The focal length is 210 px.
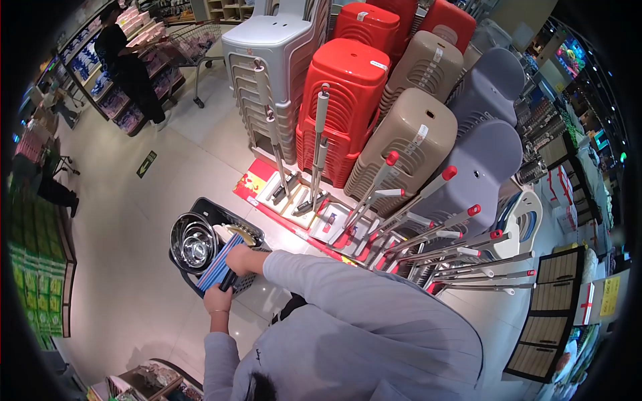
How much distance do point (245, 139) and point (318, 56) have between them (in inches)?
44.54

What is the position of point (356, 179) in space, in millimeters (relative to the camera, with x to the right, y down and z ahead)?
(185, -133, 1089)

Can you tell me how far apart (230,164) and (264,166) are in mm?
290

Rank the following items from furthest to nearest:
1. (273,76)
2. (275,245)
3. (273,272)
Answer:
(275,245), (273,76), (273,272)

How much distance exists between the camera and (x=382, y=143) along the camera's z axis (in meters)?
0.80

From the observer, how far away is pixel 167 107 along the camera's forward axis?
161.3 centimetres

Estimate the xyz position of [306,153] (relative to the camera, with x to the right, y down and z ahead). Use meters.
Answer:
(-0.086, -0.284, 1.155)

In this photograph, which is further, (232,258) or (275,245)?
(275,245)

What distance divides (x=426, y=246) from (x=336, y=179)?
0.71 meters

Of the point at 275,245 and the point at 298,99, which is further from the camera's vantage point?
the point at 275,245

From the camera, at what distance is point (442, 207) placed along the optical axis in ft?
2.57

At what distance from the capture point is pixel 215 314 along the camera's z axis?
1.432 feet

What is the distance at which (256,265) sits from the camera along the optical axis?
1.584ft

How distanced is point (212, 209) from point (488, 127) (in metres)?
1.53

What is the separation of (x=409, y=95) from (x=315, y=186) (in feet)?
1.95

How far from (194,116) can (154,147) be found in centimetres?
53.5

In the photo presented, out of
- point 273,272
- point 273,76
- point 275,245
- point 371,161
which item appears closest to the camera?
point 273,272

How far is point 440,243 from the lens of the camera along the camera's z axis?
105.7 centimetres

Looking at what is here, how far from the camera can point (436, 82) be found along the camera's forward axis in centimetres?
75.3

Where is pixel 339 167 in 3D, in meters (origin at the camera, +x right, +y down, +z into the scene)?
(0.095, -0.198, 1.108)

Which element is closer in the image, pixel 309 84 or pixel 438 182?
pixel 438 182

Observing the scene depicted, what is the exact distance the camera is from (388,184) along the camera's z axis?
962 millimetres

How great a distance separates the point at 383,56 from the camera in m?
0.65
